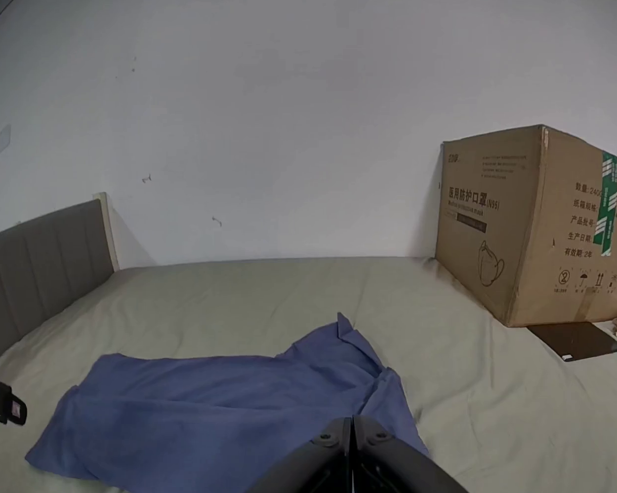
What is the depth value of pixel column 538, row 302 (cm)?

52.5 centimetres

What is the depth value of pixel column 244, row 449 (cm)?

30.2 centimetres

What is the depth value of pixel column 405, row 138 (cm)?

103.1 centimetres

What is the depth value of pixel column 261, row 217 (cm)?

115.8 centimetres

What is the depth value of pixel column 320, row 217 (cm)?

114.0 centimetres

